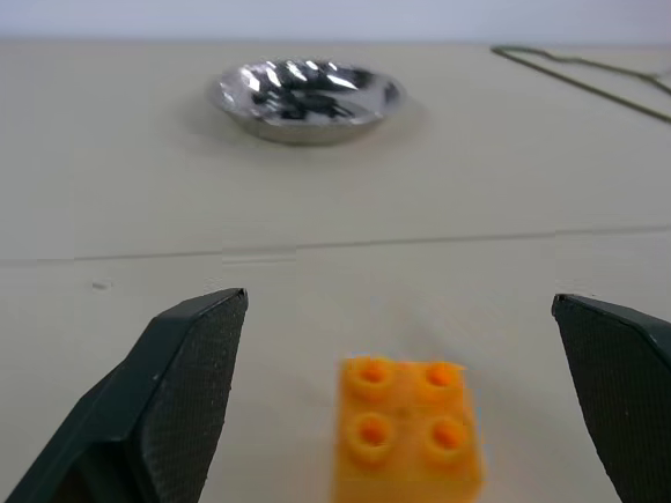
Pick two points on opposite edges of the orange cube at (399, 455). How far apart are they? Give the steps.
Physical span ≈ 3.5 cm
Endpoints: (336, 451), (481, 462)
Apparent span = √((481 − 336)² + (462 − 451)²) = 145 px
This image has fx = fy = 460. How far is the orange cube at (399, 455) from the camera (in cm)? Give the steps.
Depth = focal length × physical span ÷ apparent span = 460 × 3.5 ÷ 145 = 11.1 cm
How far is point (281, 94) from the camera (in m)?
0.394
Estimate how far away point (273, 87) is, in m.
0.399
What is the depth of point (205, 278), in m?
0.203
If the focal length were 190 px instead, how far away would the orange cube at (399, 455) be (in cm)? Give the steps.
Depth = focal length × physical span ÷ apparent span = 190 × 3.5 ÷ 145 = 4.6 cm
